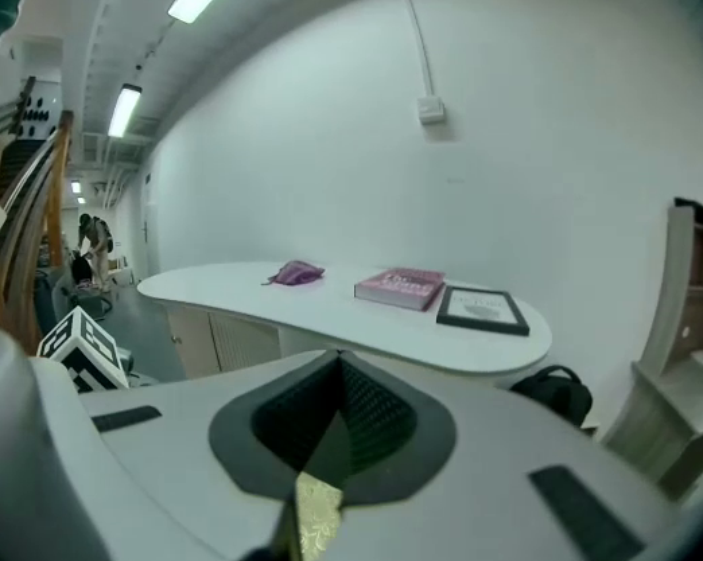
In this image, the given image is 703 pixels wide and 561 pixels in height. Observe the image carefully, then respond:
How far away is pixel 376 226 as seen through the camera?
2.453ft

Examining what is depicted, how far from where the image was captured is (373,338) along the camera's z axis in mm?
295

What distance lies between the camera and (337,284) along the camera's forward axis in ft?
1.837

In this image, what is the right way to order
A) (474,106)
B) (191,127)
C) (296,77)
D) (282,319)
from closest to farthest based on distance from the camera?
(282,319) → (474,106) → (296,77) → (191,127)

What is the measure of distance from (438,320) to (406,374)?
0.884 feet

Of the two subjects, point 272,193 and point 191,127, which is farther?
point 191,127

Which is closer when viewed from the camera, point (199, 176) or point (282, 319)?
point (282, 319)

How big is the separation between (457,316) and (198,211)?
181.0 centimetres

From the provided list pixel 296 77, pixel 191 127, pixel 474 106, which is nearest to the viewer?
pixel 474 106

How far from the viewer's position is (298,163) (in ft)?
2.721

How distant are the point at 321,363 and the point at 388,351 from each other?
0.610 feet

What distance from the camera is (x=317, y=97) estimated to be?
2.325 ft

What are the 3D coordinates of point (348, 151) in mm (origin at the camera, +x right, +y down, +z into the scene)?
(-8, -519, 719)

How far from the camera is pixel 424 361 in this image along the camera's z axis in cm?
24.0

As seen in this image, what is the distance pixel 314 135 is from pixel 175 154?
188.6cm

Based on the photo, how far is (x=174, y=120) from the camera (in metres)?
1.368

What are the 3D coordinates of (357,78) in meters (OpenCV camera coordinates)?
(0.042, -0.845, 0.615)

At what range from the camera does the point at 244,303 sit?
408 millimetres

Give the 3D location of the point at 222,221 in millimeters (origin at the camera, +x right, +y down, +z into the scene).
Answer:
(-861, -383, 1169)

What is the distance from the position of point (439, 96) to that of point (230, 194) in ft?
4.028

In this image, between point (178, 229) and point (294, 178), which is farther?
point (178, 229)

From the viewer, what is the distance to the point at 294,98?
29.73 inches

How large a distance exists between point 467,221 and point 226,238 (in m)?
1.335
